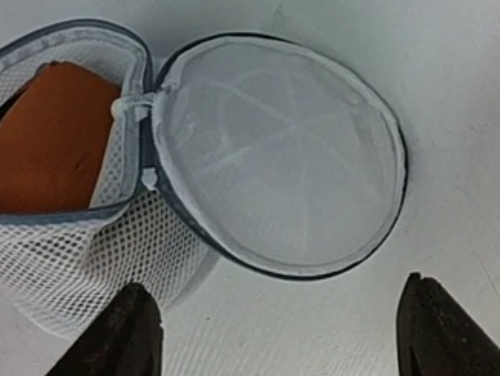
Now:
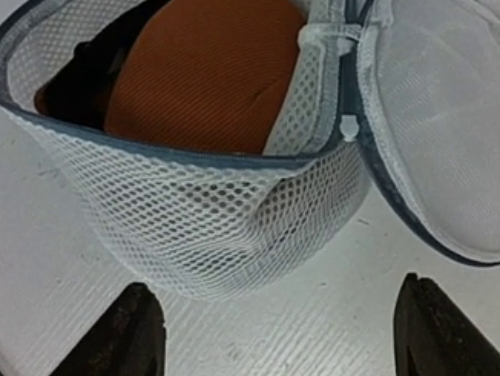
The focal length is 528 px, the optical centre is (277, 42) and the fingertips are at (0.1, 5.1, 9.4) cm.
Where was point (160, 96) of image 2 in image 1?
[12, 176]
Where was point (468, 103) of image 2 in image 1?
[268, 138]
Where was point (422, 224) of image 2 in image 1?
[227, 250]
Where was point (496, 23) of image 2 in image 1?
[316, 59]
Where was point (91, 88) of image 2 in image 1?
out of view
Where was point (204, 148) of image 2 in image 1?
[47, 212]
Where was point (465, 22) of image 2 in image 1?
[272, 66]
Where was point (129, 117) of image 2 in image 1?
out of view
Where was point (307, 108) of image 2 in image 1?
[117, 167]
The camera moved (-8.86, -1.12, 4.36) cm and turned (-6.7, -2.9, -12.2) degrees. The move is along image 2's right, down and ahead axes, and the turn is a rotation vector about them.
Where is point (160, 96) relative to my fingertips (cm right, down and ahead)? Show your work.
Match in image 1: (12, 176)
Lens distortion: too large to triangulate
Depth by eye ≈ 22.3 cm
Right of the camera = (x − centre x) × depth ÷ focal length = (160 − 277) × 22.3 ÷ 528 = -4.9 cm
Down from the camera = (y − centre y) × depth ÷ focal length = (96 − 42) × 22.3 ÷ 528 = 2.3 cm
Offset = (right, down, depth) − fingertips = (-4.9, 2.3, 22.3) − (0.1, 5.1, 9.4) = (-5.0, -2.8, 12.9) cm
Between the fingers? no
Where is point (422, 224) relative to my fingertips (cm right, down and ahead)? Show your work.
Match in image 1: (227, 250)
Lens distortion: too large to triangulate
Depth by eye ≈ 20.5 cm
Right of the camera ≈ 6.0 cm
Down from the camera ≈ 7.5 cm
Offset = (right, down, depth) − fingertips = (6.0, 7.5, 20.5) − (0.1, 5.1, 9.4) = (5.9, 2.4, 11.1) cm
Between the fingers? no
